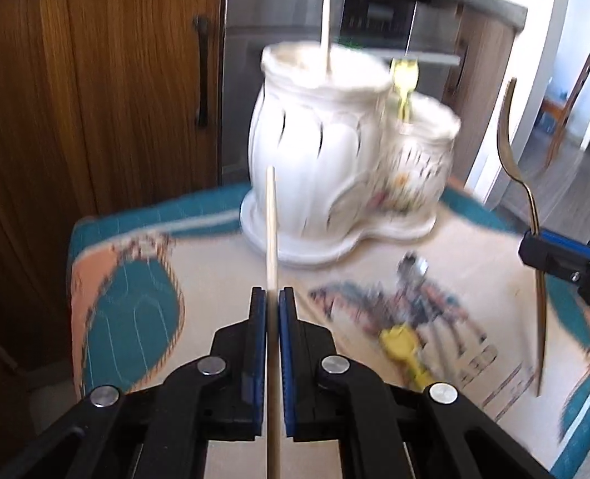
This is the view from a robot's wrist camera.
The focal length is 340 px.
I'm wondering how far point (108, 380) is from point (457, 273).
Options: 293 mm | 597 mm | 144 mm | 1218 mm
293 mm

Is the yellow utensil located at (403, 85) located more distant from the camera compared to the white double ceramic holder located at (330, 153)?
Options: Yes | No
Yes

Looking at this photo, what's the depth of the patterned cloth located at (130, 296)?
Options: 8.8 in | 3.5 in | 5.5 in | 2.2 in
8.8 in

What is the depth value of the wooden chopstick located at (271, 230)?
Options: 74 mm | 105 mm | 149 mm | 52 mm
149 mm

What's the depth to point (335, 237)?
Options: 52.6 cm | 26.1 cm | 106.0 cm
26.1 cm

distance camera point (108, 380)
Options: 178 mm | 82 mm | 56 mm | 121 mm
178 mm

